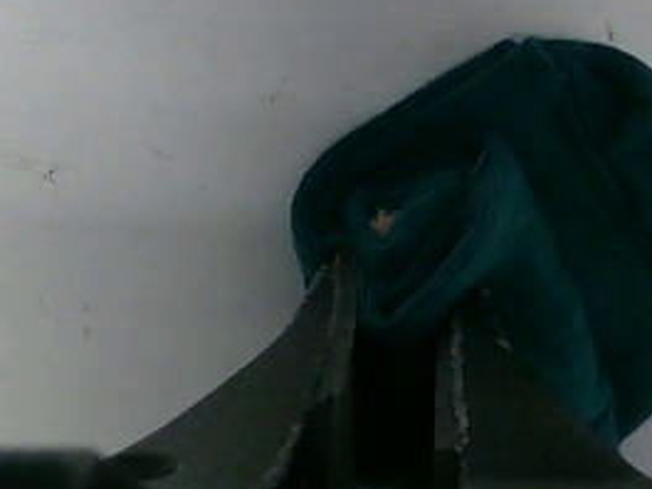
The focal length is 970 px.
farther one between pixel (386, 16) and pixel (480, 401): pixel (386, 16)
farther one between pixel (90, 300) and pixel (532, 384): pixel (90, 300)
pixel (505, 107) camera depth: 6 inches
spatial distance pixel (480, 401) to pixel (435, 33): 3 inches
